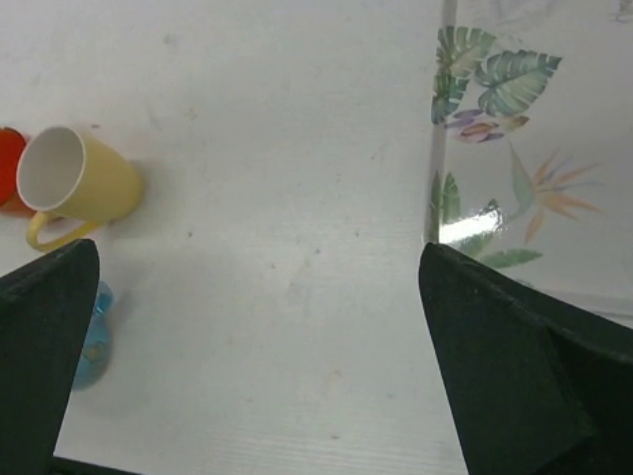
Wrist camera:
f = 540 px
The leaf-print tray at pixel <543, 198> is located 13.1 in from the end effector's fingertips.
